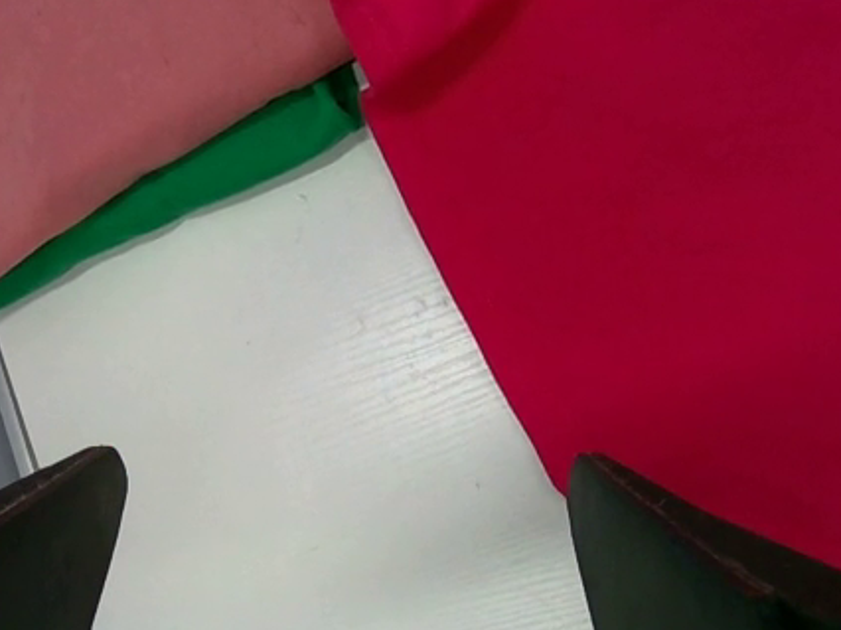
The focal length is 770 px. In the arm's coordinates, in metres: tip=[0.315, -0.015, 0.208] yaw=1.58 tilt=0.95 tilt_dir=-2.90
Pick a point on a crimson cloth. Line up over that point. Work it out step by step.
Crimson cloth: at (735, 188)
Where the gripper would land: (499, 429)
Error right in the picture ≈ 0.093 m
Error up in the picture ≈ 0.095 m
Picture right, in the arm's axes = (cos(yaw), sin(yaw)) = (cos(1.58), sin(1.58)) = (-0.009, 1.000)
Picture up, in the arm's axes = (-sin(yaw), cos(yaw)) = (-1.000, -0.009)
Move = error right · picture right + error up · picture up = 0.093 · (-0.009, 1.000) + 0.095 · (-1.000, -0.009) = (-0.096, 0.092) m
Target = tip + move = (0.315, -0.015) + (-0.096, 0.092) = (0.219, 0.077) m
Length of the move = √((-0.096)² + 0.092²) = 0.133 m
Lined up already (within 0.02 m)? 0.133 ≥ 0.02, so no
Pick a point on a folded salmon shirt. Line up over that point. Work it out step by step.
Folded salmon shirt: at (46, 70)
Where the gripper would land: (499, 429)
Error right in the picture ≈ -0.196 m
Error up in the picture ≈ 0.161 m
Picture right, in the arm's axes = (cos(yaw), sin(yaw)) = (cos(1.58), sin(1.58)) = (-0.009, 1.000)
Picture up, in the arm's axes = (-sin(yaw), cos(yaw)) = (-1.000, -0.009)
Move = error right · picture right + error up · picture up = -0.196 · (-0.009, 1.000) + 0.161 · (-1.000, -0.009) = (-0.159, -0.197) m
Target = tip + move = (0.315, -0.015) + (-0.159, -0.197) = (0.156, -0.212) m
Length of the move = √((-0.159)² + (-0.197)²) = 0.253 m
Lined up already (within 0.02 m)? 0.253 ≥ 0.02, so no
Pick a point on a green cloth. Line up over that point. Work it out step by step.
Green cloth: at (202, 180)
Where the gripper would land: (499, 429)
Error right in the picture ≈ -0.133 m
Error up in the picture ≈ 0.113 m
Picture right, in the arm's axes = (cos(yaw), sin(yaw)) = (cos(1.58), sin(1.58)) = (-0.009, 1.000)
Picture up, in the arm's axes = (-sin(yaw), cos(yaw)) = (-1.000, -0.009)
Move = error right · picture right + error up · picture up = -0.133 · (-0.009, 1.000) + 0.113 · (-1.000, -0.009) = (-0.112, -0.134) m
Target = tip + move = (0.315, -0.015) + (-0.112, -0.134) = (0.203, -0.149) m
Length of the move = √((-0.112)² + (-0.134)²) = 0.175 m
Lined up already (within 0.02 m)? 0.175 ≥ 0.02, so no
